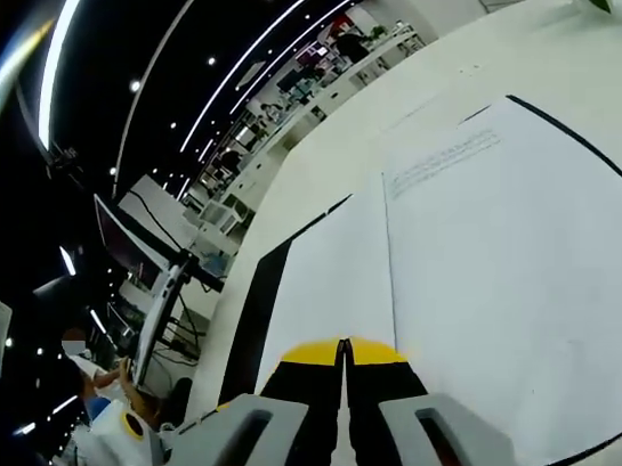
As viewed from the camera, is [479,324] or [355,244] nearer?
[479,324]

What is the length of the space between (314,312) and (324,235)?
112 mm

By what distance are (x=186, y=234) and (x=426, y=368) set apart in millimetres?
4794

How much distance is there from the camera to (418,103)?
35.6cm

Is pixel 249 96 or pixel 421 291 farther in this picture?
pixel 249 96

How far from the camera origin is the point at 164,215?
13.603 feet

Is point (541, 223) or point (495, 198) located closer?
point (541, 223)

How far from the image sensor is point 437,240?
15.7cm

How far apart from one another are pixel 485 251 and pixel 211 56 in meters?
5.014

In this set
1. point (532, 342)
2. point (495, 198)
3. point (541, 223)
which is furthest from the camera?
point (495, 198)

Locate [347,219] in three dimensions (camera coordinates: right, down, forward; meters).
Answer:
(0.043, -0.016, 0.283)

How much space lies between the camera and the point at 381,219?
22.7 cm

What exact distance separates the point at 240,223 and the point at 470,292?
3278mm

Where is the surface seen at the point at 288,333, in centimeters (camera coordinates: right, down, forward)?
(-2.6, 10.8, 24.3)

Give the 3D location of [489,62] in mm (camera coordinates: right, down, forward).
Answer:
(298, -307, 253)

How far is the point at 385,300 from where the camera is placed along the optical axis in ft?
0.541

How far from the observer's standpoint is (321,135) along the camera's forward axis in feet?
2.590

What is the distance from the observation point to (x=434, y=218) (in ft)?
0.565

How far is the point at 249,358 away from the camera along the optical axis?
0.278 m

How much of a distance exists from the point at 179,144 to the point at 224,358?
20.043 feet

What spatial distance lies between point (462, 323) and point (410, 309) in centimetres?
4.0

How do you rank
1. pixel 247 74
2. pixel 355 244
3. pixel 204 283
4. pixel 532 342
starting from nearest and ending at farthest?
1. pixel 532 342
2. pixel 355 244
3. pixel 204 283
4. pixel 247 74

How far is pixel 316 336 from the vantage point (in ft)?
0.666
